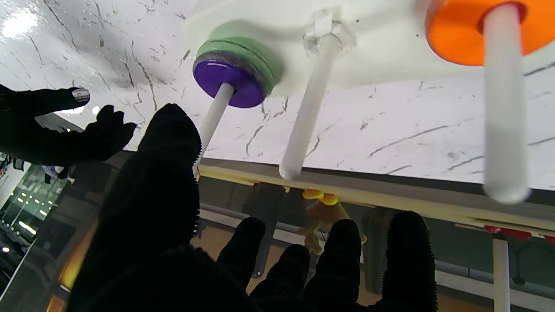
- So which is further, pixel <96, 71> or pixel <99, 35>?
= pixel <96, 71>
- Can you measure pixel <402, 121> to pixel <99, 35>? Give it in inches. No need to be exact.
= 13
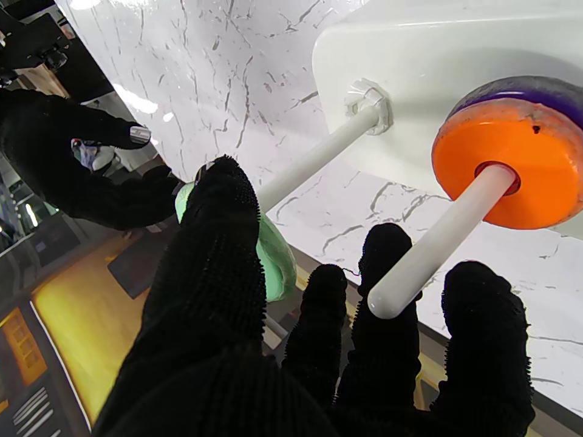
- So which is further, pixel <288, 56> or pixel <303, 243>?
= pixel <303, 243>
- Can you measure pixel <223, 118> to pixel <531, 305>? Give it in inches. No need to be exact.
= 14
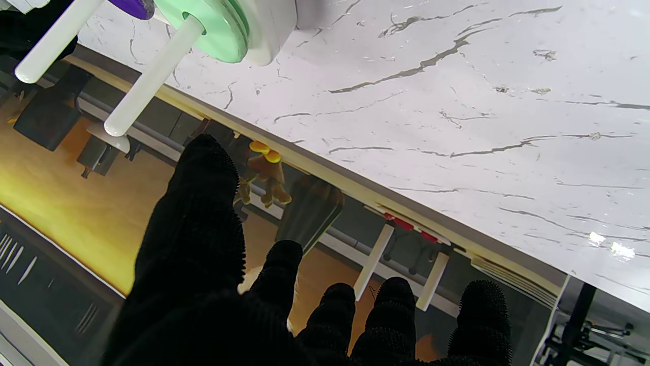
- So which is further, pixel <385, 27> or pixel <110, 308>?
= pixel <110, 308>
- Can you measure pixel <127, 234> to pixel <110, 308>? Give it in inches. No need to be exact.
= 8
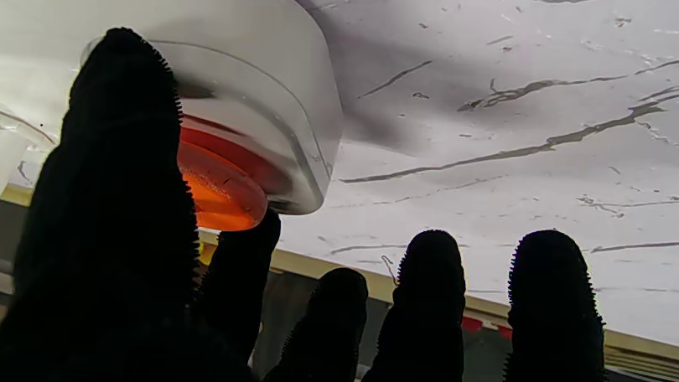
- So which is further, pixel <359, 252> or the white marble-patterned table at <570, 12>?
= pixel <359, 252>
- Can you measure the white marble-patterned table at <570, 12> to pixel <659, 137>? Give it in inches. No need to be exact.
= 2
